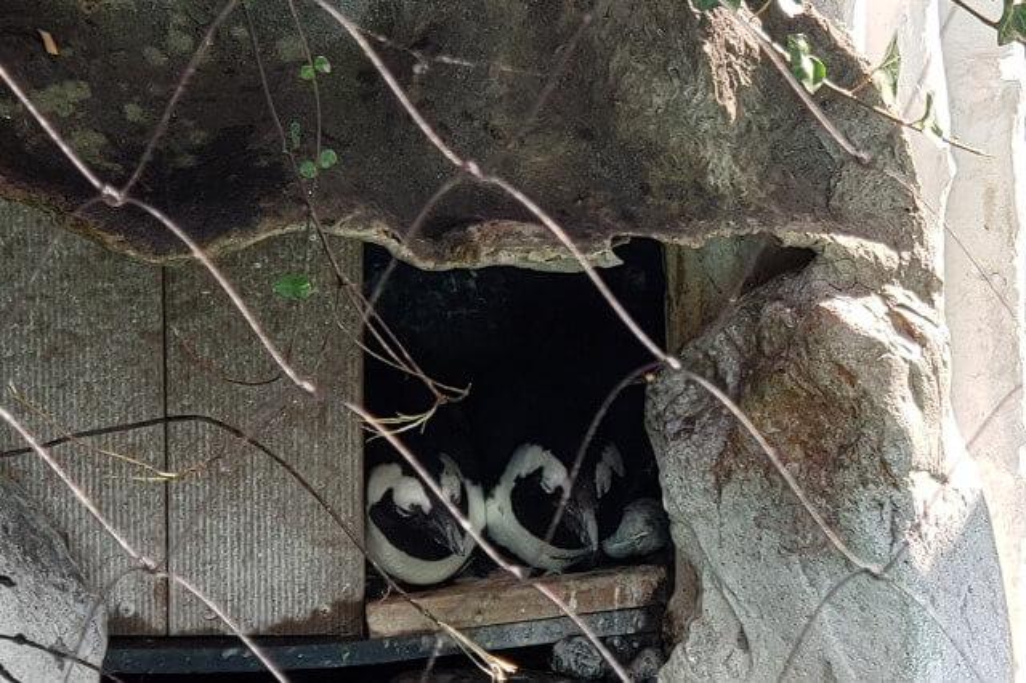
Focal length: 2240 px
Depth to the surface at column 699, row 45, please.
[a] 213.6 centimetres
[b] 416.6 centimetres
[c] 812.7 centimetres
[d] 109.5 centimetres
[a] 213.6 centimetres
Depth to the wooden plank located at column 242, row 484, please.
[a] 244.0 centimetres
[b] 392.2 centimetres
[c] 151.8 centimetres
[a] 244.0 centimetres
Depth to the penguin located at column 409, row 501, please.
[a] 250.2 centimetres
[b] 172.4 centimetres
[a] 250.2 centimetres
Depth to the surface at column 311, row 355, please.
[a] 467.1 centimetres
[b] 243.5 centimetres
[b] 243.5 centimetres
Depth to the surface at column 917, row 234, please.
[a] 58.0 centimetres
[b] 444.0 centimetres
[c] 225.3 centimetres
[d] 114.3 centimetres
[c] 225.3 centimetres
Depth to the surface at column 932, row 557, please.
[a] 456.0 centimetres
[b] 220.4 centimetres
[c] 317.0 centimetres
[b] 220.4 centimetres
